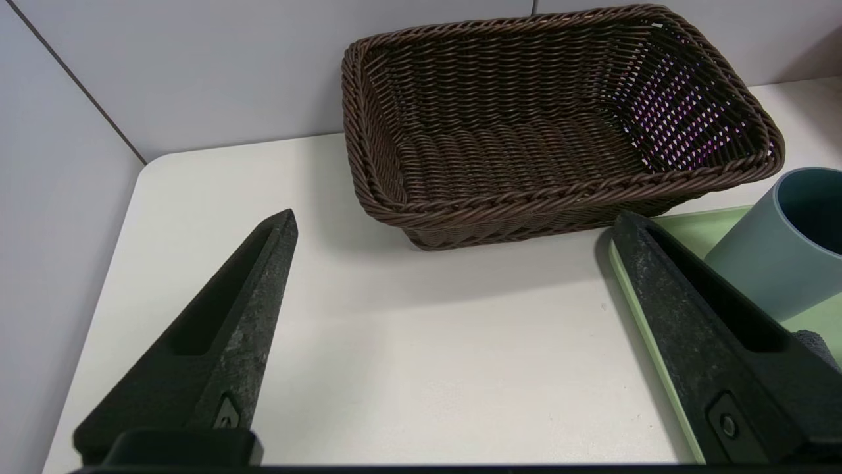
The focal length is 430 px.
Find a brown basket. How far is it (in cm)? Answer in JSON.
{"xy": [560, 125], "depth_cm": 42.7}
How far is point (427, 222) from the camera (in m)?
0.266
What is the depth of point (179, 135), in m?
0.429
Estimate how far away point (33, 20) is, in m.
0.325
